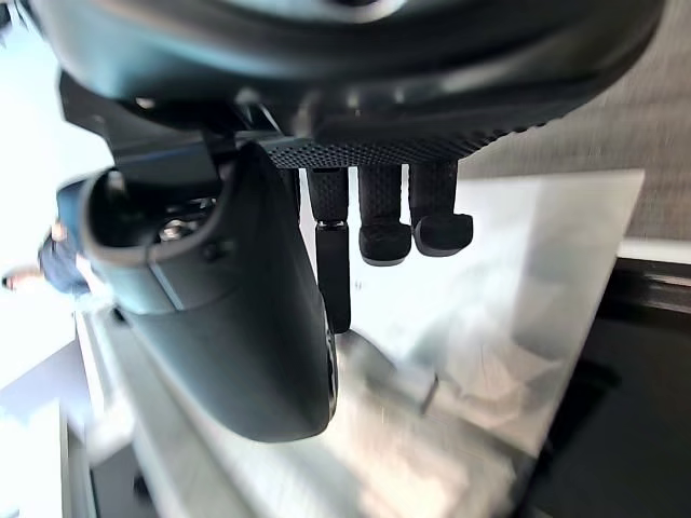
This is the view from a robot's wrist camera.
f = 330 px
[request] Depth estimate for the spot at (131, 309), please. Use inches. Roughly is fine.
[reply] Around 2 in
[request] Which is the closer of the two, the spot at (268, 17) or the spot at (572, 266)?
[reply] The spot at (268, 17)
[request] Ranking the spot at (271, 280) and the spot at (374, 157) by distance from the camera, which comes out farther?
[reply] The spot at (374, 157)
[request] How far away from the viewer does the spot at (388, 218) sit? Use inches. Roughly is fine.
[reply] Around 5 in
